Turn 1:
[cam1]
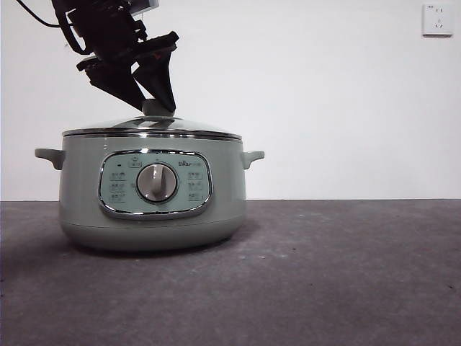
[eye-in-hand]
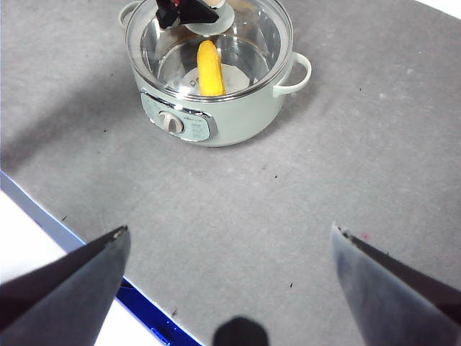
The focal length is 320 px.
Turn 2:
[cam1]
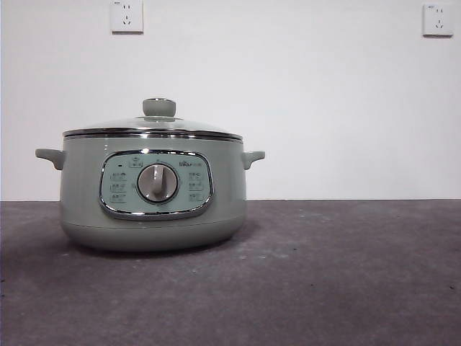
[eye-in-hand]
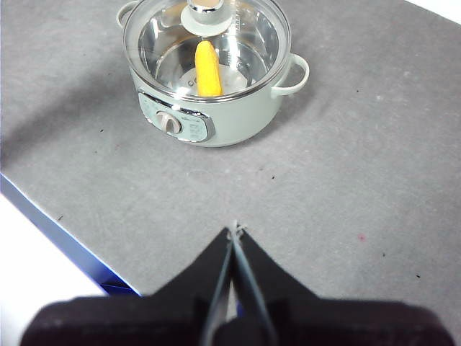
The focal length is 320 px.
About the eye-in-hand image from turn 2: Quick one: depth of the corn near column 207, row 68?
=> roughly 51.3cm
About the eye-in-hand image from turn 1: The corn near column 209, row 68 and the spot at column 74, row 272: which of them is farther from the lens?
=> the corn near column 209, row 68
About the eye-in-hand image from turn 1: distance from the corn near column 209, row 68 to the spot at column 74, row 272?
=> roughly 46.6cm
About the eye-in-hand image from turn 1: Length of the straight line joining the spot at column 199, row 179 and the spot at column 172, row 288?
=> roughly 16.6cm
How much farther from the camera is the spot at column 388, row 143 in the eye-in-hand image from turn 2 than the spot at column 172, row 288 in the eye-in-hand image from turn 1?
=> 10.5cm
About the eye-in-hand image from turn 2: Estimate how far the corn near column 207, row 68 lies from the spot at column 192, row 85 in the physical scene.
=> roughly 6.7cm
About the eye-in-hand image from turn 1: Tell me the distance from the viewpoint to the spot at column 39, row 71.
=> roughly 61.0cm
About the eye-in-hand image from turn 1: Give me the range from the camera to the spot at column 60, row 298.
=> roughly 8.4cm
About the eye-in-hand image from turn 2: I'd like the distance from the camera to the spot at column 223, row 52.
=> roughly 56.8cm
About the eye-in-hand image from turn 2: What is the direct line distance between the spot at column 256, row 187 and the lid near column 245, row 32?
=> roughly 25.6cm
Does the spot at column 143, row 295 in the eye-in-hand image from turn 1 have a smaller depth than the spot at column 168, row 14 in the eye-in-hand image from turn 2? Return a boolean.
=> true
